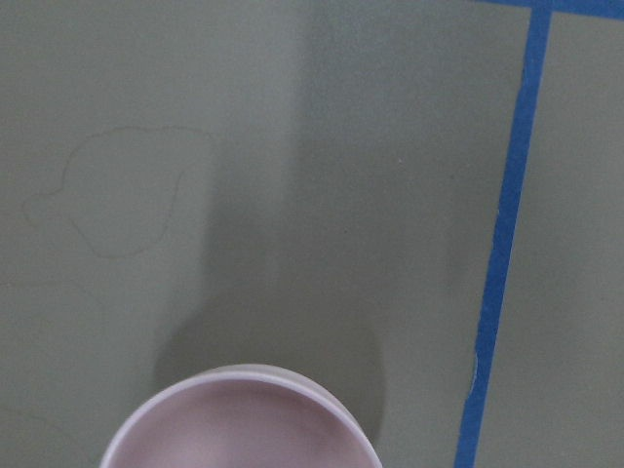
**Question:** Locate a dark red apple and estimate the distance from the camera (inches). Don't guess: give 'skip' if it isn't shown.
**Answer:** skip

**Question:** How far would I have to move to get from the deep pink bowl located at (x=233, y=419) to the spot at (x=284, y=73) in a straight line, in inches? Don't guess: give 'skip' if it isn't shown.
**Answer:** Around 6.8 inches

**Question:** Looking at this photo, what's the depth of the spot at (x=375, y=407), in inches?
**Answer:** Around 9.0 inches

